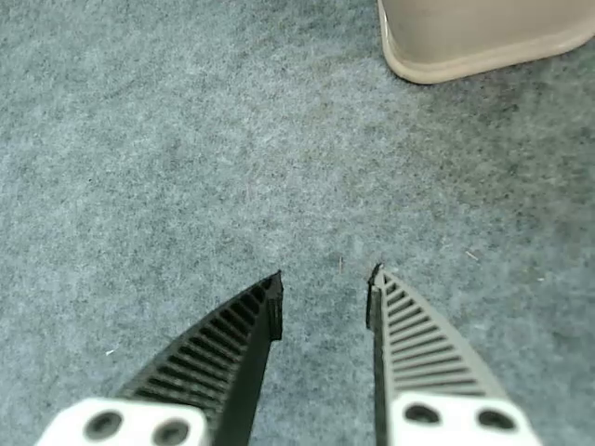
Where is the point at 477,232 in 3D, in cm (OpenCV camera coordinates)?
(5.7, 0.3, 13.2)

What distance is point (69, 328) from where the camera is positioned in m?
0.184

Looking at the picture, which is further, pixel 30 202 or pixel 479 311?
pixel 30 202

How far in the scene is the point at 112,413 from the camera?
76mm

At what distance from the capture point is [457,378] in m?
0.080

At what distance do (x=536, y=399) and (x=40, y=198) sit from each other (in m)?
0.220

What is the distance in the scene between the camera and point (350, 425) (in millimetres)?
135

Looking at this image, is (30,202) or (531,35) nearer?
(531,35)

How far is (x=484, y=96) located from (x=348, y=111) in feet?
0.152

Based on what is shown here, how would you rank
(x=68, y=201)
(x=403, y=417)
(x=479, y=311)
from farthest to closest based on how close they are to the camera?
(x=68, y=201) > (x=479, y=311) > (x=403, y=417)

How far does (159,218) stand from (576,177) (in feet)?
0.496

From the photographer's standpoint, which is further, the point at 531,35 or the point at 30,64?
the point at 30,64

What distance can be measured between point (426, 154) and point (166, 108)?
0.376 ft

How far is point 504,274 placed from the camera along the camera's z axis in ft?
0.417

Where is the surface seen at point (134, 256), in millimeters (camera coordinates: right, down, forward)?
(-69, 14, 178)

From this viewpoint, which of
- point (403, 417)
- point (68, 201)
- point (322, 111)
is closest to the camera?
point (403, 417)

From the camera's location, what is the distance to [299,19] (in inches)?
6.77

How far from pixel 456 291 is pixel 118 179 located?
0.148 m

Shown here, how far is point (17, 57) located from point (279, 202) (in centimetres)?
18.6

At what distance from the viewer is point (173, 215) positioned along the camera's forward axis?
175mm

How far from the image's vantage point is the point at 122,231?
0.183 m

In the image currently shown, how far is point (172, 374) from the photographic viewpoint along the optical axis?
9.1cm

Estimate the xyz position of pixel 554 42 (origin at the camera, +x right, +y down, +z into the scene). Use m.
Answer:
(0.080, -0.056, 0.130)
